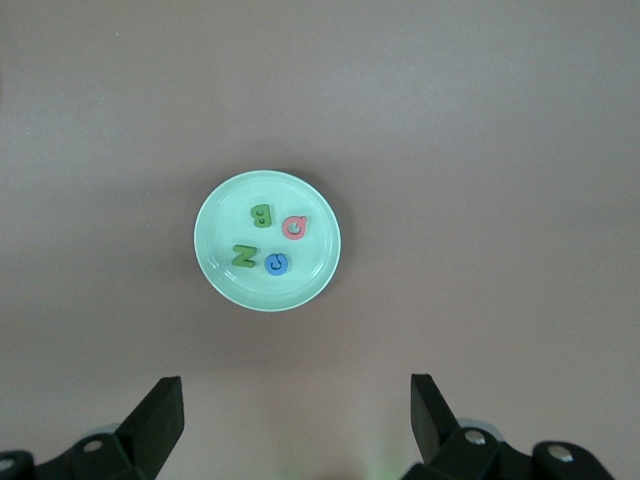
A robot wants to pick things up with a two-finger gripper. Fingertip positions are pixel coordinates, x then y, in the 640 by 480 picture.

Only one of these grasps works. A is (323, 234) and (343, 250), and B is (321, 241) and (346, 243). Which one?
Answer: B

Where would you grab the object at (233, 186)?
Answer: [[288, 193], [291, 167]]

